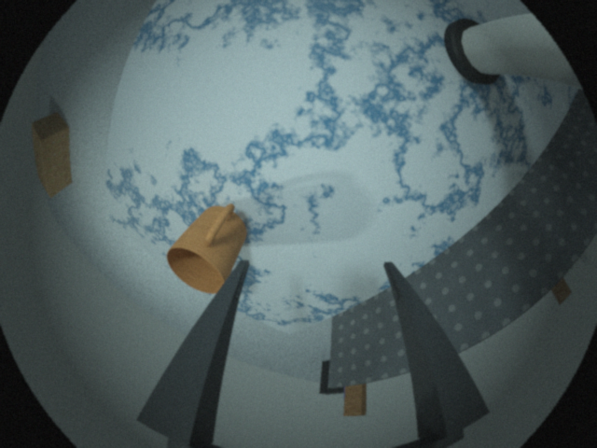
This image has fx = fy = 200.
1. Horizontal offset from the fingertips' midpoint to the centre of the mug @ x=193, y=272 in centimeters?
17.8
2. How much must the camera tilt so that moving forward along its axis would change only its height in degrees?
36
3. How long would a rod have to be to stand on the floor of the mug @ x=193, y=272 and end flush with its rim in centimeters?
9.4
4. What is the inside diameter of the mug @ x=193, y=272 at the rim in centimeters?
8.9
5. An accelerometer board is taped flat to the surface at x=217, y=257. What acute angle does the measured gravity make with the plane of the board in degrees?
1
